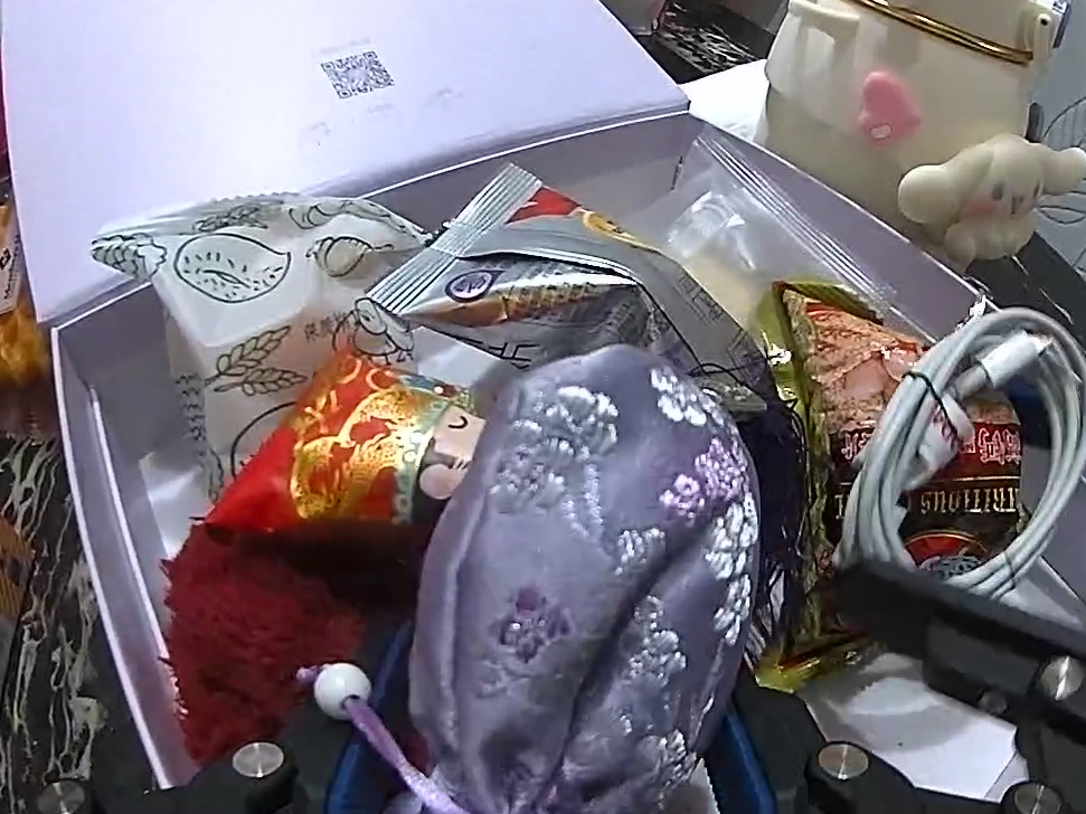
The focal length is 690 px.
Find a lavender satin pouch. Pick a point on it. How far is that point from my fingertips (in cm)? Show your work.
Where the fingertips would meet: pixel (541, 629), depth ≈ 13.1 cm
Lavender satin pouch: pixel (592, 554), depth ≈ 7.9 cm
Ahead = object depth - fingertip depth = 7.9 - 13.1 = -5.2 cm
Right of the fingertips ≈ 0.6 cm
Down from the fingertips ≈ -2.3 cm
Total distance = sqrt(ahead^2 + right^2 + down^2) = sqrt((-5.2)^2 + 0.6^2 + (-2.3)^2) = 5.7 cm
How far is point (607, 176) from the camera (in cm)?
22.2
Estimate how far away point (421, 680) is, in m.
0.09
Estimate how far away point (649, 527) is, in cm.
8.0
